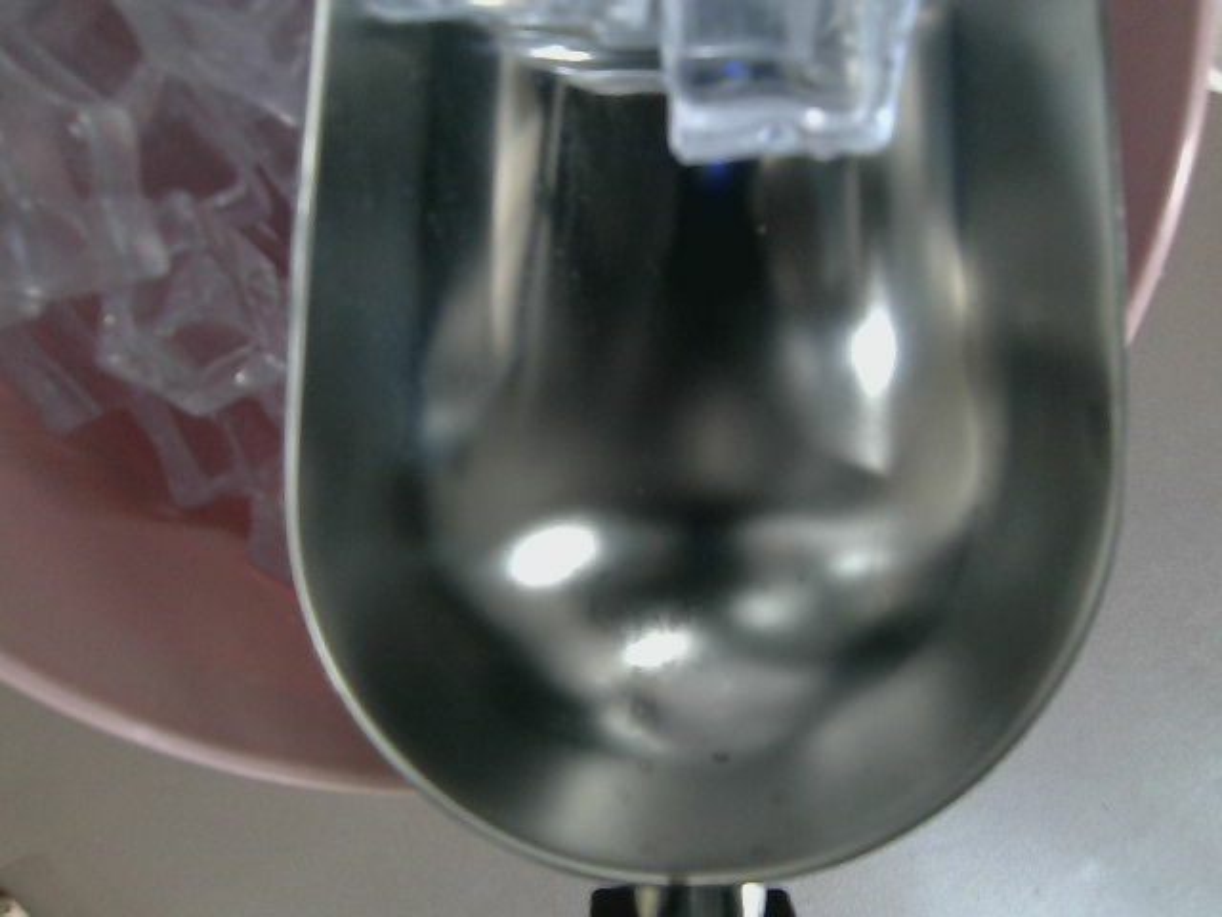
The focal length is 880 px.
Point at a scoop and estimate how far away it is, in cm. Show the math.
Pixel: (707, 476)
Endpoints: (291, 456), (1119, 456)
Apparent size = 1119 - 291 = 828 px
True size: about 11.3 cm
Distance = focal length * true size / apparent size = 880 * 11.3 / 828 = 12.0 cm
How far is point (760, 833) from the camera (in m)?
0.121
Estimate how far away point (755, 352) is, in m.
0.118
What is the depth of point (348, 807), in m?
0.241
